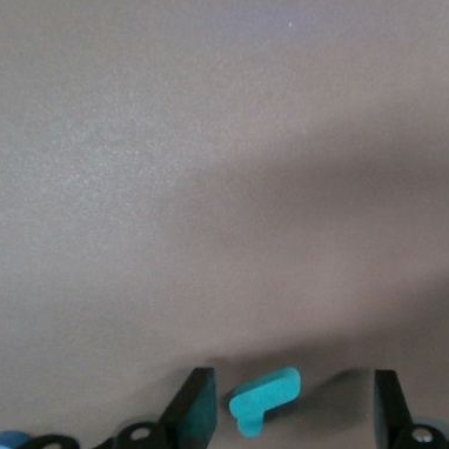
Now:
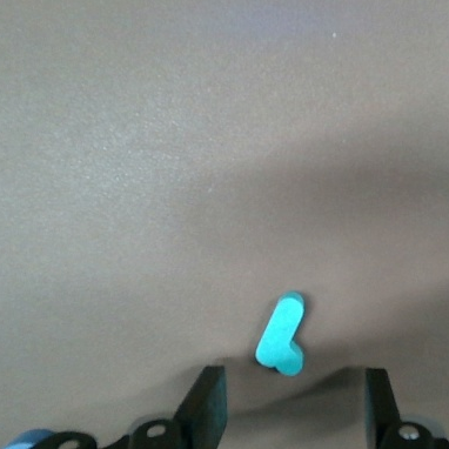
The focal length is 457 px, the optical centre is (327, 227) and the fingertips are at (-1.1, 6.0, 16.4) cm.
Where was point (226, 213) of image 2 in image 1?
[214, 209]
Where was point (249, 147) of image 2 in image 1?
[241, 143]
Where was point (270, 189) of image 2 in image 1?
[260, 184]
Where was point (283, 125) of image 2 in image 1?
[274, 120]
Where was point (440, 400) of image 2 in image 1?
[437, 395]
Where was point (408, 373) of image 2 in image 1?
[404, 368]
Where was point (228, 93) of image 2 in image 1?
[220, 90]
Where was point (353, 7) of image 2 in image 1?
[340, 3]
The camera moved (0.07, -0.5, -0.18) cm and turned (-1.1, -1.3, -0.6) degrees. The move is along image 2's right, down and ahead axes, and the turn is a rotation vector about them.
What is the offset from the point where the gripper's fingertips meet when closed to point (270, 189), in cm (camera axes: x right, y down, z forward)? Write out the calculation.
Same point in image 1: (260, 184)
Lens distortion: small, but the point shifts too little to triangulate reliably
Depth ≈ 15.3 cm
Right of the camera = (x - centre x) · depth / focal length = (270 - 327) · 15.3 / 457 = -1.9 cm
Down from the camera = (y - centre y) · depth / focal length = (189 - 227) · 15.3 / 457 = -1.3 cm
Offset = (right, down, depth) - fingertips = (-1.9, -1.3, 15.3) - (-1.1, 6.0, 16.4) = (-0.8, -7.3, -1.1) cm
Is that point where the fingertips would close? no
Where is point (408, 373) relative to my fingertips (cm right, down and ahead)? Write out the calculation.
Same point in image 1: (404, 368)
Lens distortion: small
With the camera's turn undone = (404, 368) rotated by (1.1, 1.3, 0.6) degrees = (413, 360)
Disparity in y = 360 - 373 = -13 px
Pixels from centre = 360 - 227 = 133 px
Depth = (focal length · move down - pixels from centre · move ahead) / disparity = (457 · (-0.5) - 133 · (-0.18)) / (-13) = (-228.5 - (-23.94)) / (-13) = -204.56 / (-13) = 15.7 cm
Right of the camera = (x - centre x) · depth / focal length = (408 - 327) · 15.7 / 457 = 2.8 cm
Down from the camera = (y - centre y) · depth / focal length = (373 - 227) · 15.7 / 457 = 5.0 cm
Offset = (right, down, depth) - fingertips = (2.8, 5.0, 15.7) - (-1.1, 6.0, 16.4) = (3.9, -1.0, -0.7) cm
Is that point where the fingertips would close? maybe
